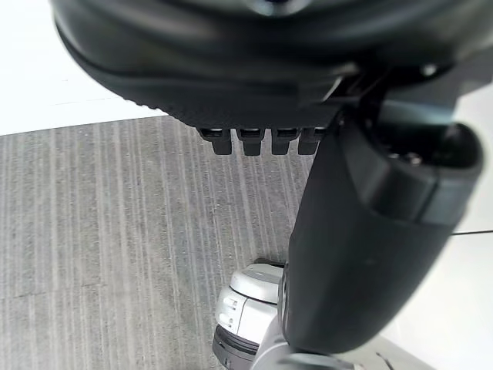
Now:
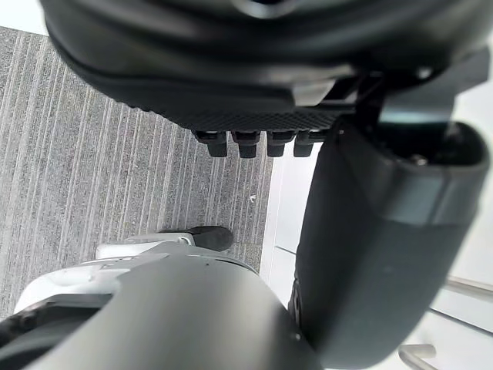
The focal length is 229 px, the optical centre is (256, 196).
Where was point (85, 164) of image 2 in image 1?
[176, 216]
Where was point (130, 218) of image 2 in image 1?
[226, 253]
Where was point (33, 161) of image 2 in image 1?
[134, 227]
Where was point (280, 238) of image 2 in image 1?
hidden
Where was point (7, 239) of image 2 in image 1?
[128, 304]
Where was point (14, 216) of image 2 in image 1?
[130, 282]
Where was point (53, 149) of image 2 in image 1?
[147, 211]
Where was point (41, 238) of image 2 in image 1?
[157, 294]
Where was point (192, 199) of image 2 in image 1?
[274, 219]
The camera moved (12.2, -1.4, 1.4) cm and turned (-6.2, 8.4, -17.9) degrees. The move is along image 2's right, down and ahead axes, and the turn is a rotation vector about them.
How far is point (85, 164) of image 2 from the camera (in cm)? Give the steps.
In image 1: (176, 216)
Lens distortion: small
Without the rotation = (176, 216) rotated by (6.2, -8.4, 17.9) degrees = (138, 159)
Disparity in x = 138 - 85 = 53 px
Pixels from centre = 138 - 256 = -118 px
Depth = (focal length * move right - pixels from centre * move ahead) / disparity = (229 * 12.2 - (-118) * 1.4) / 53 = (2793.8 - (-165.2)) / 53 = 2959 / 53 = 55.8 cm
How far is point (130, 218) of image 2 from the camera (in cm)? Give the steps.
In image 1: (226, 253)
Lens distortion: small
Without the rotation = (226, 253) rotated by (6.2, -8.4, 17.9) degrees = (180, 212)
Disparity in x = 180 - 130 = 50 px
Pixels from centre = 180 - 256 = -76 px
Depth = (focal length * move right - pixels from centre * move ahead) / disparity = (229 * 12.2 - (-76) * 1.4) / 50 = (2793.8 - (-106.4)) / 50 = 2900.2 / 50 = 58.0 cm
